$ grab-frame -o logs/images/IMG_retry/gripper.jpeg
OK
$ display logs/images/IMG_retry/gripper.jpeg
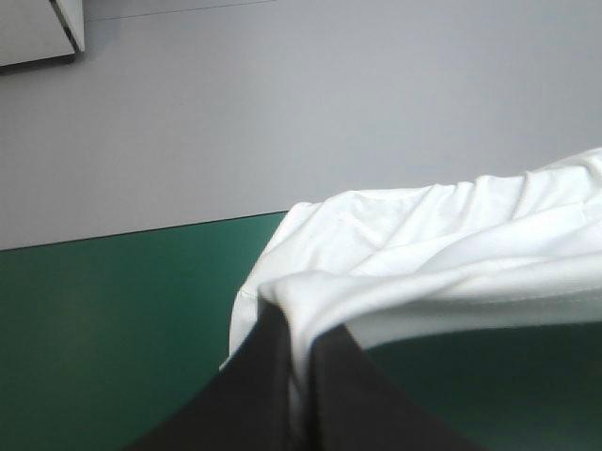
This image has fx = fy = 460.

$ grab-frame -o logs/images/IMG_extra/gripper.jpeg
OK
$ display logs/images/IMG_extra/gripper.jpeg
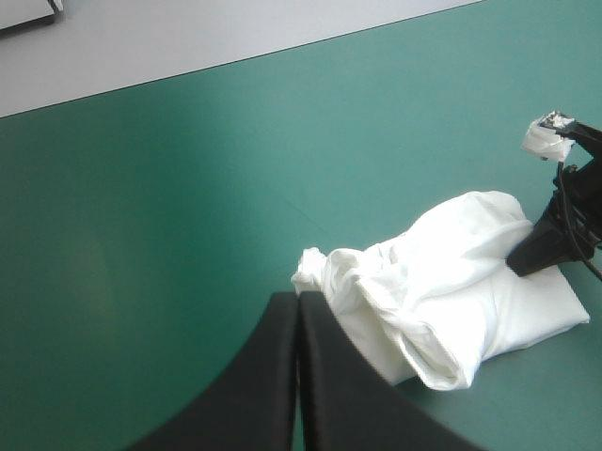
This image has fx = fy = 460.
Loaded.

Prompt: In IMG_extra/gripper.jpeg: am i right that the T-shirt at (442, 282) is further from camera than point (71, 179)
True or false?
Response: False.

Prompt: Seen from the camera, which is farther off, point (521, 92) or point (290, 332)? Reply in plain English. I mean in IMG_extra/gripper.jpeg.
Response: The farther one is point (521, 92).

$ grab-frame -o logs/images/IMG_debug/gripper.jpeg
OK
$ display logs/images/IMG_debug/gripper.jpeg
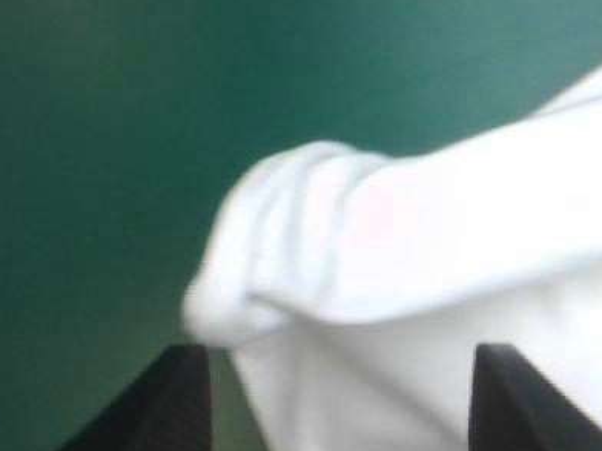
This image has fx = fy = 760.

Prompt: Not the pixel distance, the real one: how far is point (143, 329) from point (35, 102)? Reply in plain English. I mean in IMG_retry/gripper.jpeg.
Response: My estimate is 37.5 cm.

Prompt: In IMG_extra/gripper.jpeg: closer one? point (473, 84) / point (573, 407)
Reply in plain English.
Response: That would be point (573, 407).

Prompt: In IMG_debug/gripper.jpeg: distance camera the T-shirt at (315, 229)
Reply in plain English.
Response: It's 24.2 cm away.

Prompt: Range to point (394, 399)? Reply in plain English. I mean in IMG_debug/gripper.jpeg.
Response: Around 23.8 cm.

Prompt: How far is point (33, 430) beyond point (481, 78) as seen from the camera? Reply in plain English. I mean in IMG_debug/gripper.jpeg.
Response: Point (33, 430) is farther by 4.0 cm.

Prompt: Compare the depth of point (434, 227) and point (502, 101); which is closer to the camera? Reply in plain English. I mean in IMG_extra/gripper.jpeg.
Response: It looks like point (434, 227) is nearer.

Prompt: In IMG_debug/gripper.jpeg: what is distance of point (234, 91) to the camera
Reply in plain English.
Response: Somewhere near 25.6 cm.

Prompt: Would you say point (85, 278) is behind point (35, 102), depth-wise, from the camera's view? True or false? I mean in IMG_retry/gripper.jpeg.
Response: False.

